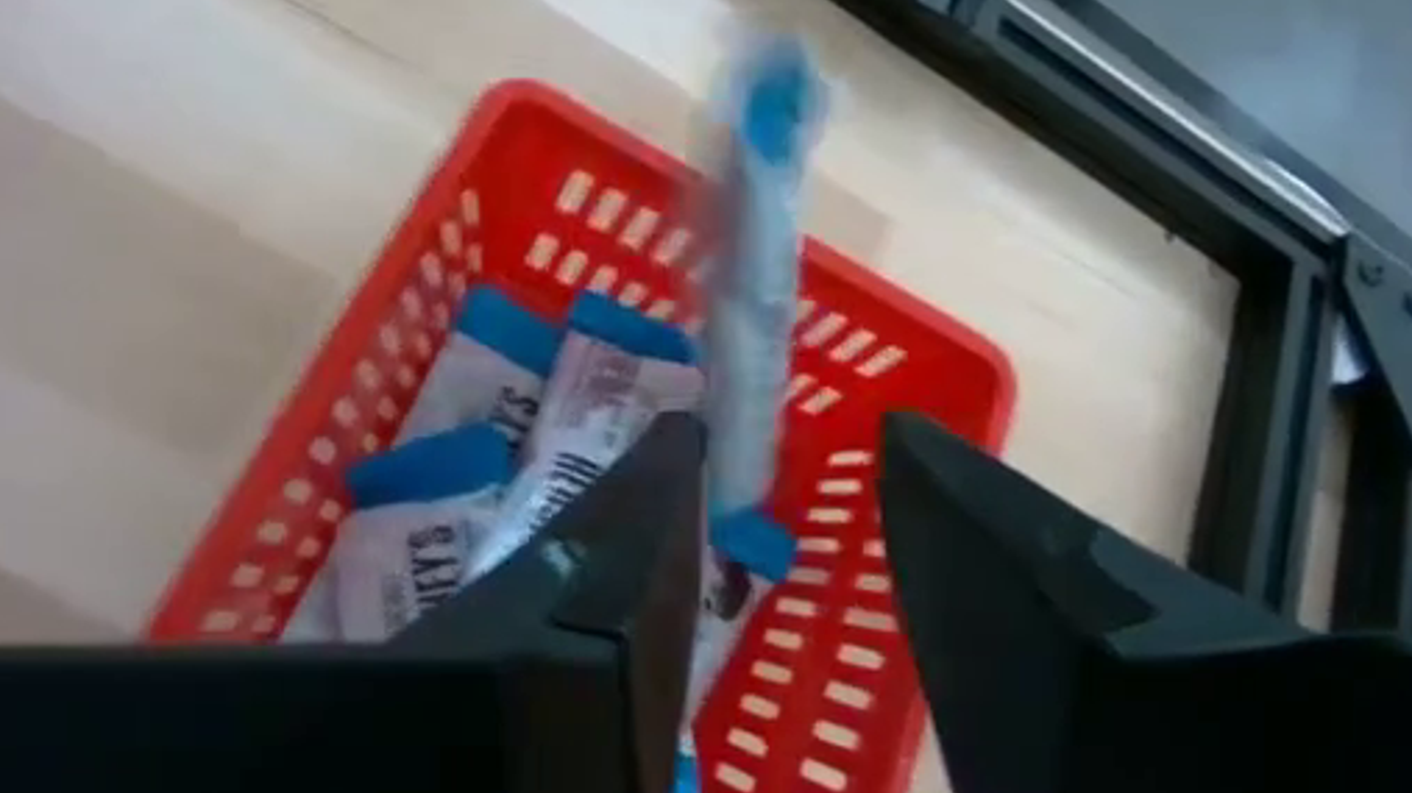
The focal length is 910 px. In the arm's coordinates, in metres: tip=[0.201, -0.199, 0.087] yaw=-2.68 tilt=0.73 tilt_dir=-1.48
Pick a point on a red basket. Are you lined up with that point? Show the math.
Red basket: pixel (547, 210)
Where the gripper would land if it went straight down: (634, 520)
Error right in the image ~ -0.027 m
Error up in the image ~ 0.056 m
Image right, in the arm's axes = (cos(yaw), sin(yaw)) = (cos(-2.68), sin(-2.68)) = (-0.895, -0.445)
Image up, in the arm's axes = (-sin(yaw), cos(yaw)) = (0.445, -0.895)
Move = error right * image right + error up * image up = -0.027 * (-0.895, -0.445) + 0.056 * (0.445, -0.895) = (0.049, -0.038) m
Target = tip + move = (0.201, -0.199) + (0.049, -0.038) = (0.250, -0.237) m
Length of the move = sqrt(0.049**2 + (-0.038)**2) = 0.062 m
Lined up (within 0.02 m)? 0.062 >= 0.02, so no
